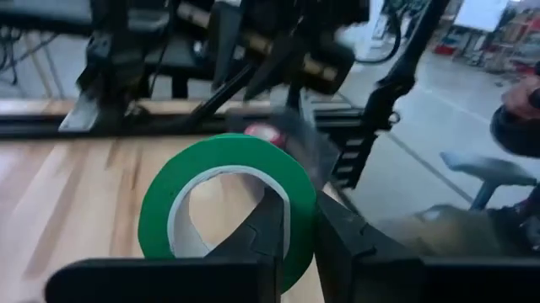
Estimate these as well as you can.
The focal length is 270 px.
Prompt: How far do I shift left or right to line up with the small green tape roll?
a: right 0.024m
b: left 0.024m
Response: b

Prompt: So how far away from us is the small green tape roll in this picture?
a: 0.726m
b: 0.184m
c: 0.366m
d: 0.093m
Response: d

